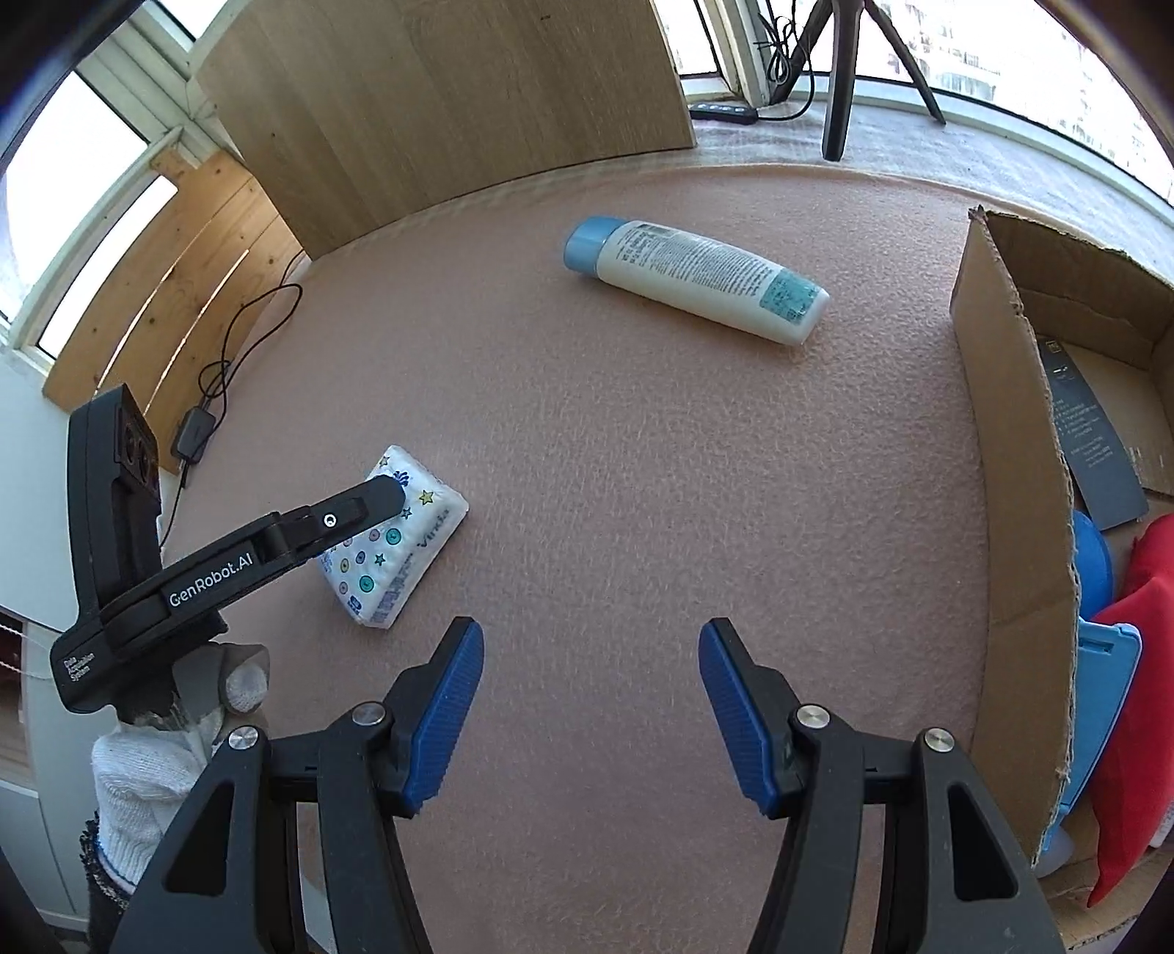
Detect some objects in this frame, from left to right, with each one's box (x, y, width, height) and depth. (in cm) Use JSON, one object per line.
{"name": "light blue plastic object", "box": [403, 622, 82, 190], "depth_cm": 7.7}
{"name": "white lotion bottle", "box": [564, 216, 266, 130], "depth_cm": 18.0}
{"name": "light blue plastic object", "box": [564, 216, 64, 61], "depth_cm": 22.0}
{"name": "dark blue plastic object", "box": [699, 623, 82, 194], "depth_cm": 7.7}

